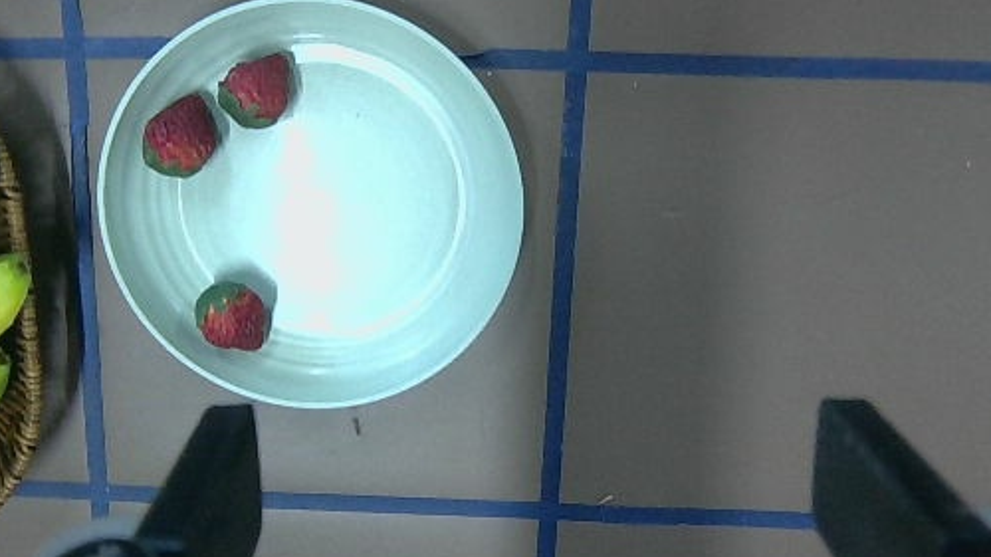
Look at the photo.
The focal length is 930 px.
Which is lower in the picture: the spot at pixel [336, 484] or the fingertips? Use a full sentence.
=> In the picture, the spot at pixel [336, 484] appears lower than the fingertips.
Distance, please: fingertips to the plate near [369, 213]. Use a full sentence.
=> Measured at the fingertips, my distance to the plate near [369, 213] is 29.6 cm.
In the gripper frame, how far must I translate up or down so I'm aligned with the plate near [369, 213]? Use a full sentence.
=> The TCP, moving up or down in the end effector's frame to center on the plate near [369, 213], needs to go 2.7 cm down.
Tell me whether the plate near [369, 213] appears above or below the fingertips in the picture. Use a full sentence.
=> The plate near [369, 213] appears above the fingertips in the picture.
